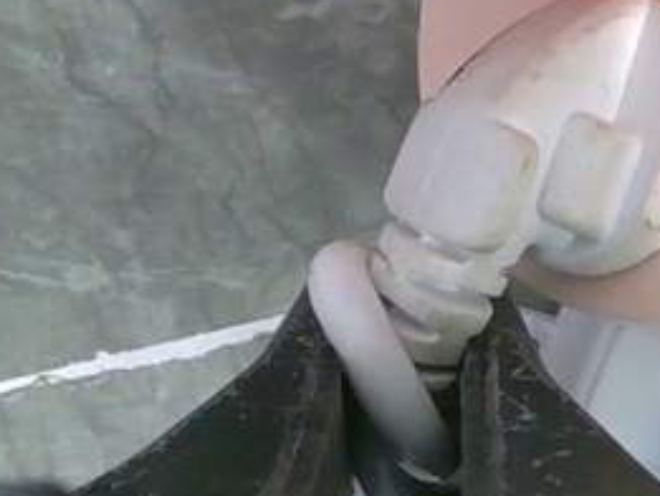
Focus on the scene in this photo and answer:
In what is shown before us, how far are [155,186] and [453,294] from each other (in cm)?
9.4

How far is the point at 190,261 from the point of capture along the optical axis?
0.665 feet

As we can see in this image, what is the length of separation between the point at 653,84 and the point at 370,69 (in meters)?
0.089

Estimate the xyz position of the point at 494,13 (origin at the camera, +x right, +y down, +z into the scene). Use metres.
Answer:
(0.021, -0.030, 0.138)

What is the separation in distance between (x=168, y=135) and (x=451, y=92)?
0.294 feet

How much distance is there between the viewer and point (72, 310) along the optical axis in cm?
20.6

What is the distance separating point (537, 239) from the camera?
0.382ft

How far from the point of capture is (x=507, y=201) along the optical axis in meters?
0.110

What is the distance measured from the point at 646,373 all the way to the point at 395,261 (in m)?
0.077

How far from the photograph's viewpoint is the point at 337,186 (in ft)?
0.650

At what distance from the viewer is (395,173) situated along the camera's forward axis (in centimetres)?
11.9

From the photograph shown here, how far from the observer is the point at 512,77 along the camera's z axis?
11.2 centimetres

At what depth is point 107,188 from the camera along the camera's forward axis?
0.656ft

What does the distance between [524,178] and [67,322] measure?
0.391 feet

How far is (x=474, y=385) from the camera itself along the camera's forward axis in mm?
107

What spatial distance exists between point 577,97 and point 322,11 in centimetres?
8.9

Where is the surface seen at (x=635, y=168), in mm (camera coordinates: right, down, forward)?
(31, -8, 108)

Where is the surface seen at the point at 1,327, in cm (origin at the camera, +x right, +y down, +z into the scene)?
(-5.8, 1.4, 20.7)
